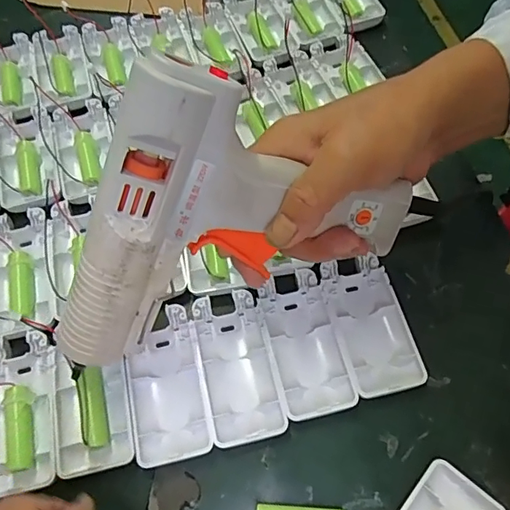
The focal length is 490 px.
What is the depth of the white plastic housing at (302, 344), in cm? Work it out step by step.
Edge pixels: (271, 281), (320, 416)
Actual size ≈ 9.4 cm
Size in the image = sqrt((320 - 271)^2 + (416 - 281)^2) = 144 px
Distance = focal length * actual size / size in the image = 490 * 9.4 / 144 = 32.0 cm
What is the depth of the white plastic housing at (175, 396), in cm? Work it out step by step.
Edge pixels: (166, 305), (183, 459)
Actual size ≈ 9.7 cm
Size in the image = sqrt((183 - 166)^2 + (459 - 305)^2) = 155 px
Distance = focal length * actual size / size in the image = 490 * 9.7 / 155 = 30.7 cm
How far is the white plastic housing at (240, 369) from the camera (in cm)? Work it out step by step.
Edge pixels: (233, 291), (262, 439)
Actual size ≈ 9.7 cm
Size in the image = sqrt((262 - 233)^2 + (439 - 291)^2) = 151 px
Distance = focal length * actual size / size in the image = 490 * 9.7 / 151 = 31.5 cm
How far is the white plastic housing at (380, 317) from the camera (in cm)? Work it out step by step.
Edge pixels: (334, 261), (386, 395)
Actual size ≈ 9.5 cm
Size in the image = sqrt((386 - 334)^2 + (395 - 261)^2) = 144 px
Distance = focal length * actual size / size in the image = 490 * 9.5 / 144 = 32.3 cm
